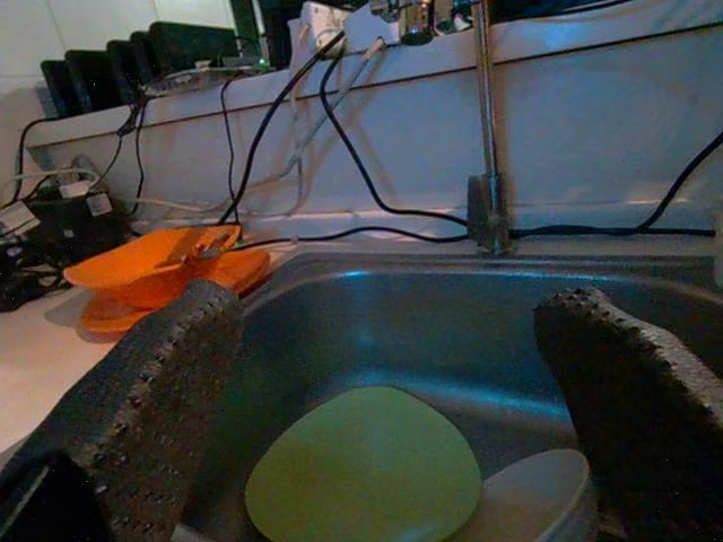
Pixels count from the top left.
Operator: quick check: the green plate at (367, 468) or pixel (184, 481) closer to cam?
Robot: pixel (184, 481)
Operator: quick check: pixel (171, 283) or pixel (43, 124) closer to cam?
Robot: pixel (171, 283)
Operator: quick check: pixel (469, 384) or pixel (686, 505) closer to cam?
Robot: pixel (686, 505)
